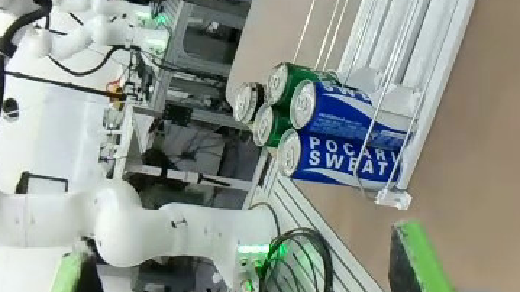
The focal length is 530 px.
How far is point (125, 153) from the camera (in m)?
2.753
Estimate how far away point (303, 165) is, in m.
0.526
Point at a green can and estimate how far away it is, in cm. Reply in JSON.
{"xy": [273, 122], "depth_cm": 59.7}
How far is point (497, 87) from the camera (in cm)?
48.6
